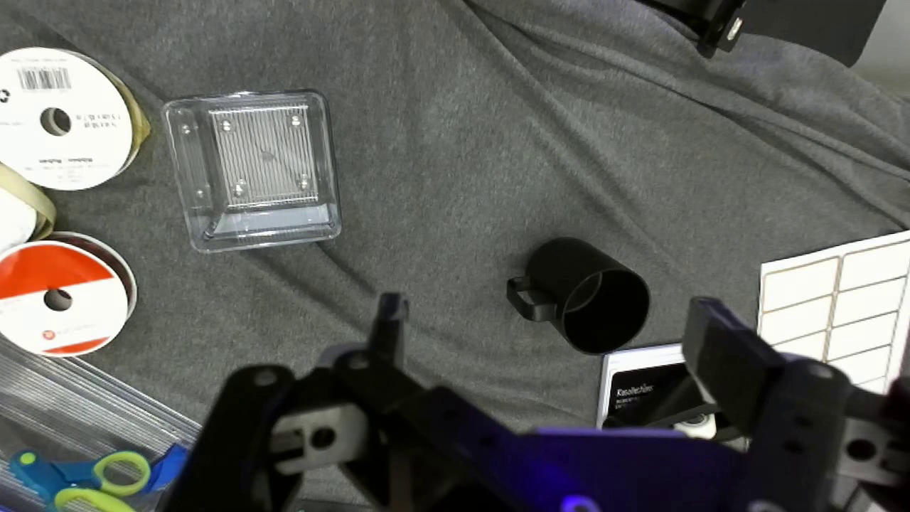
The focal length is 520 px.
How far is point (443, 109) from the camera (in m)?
0.462
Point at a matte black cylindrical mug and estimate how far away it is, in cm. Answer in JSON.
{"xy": [569, 274], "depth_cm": 46.8}
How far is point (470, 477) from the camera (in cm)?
7.7
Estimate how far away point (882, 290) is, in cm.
65.8
